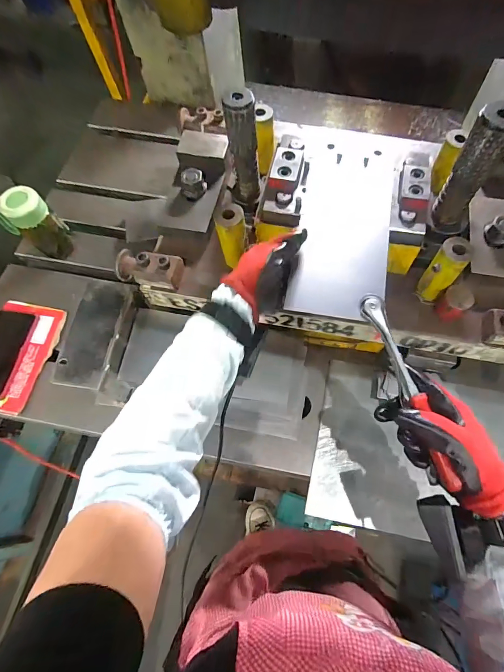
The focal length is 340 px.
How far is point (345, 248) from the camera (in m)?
0.453
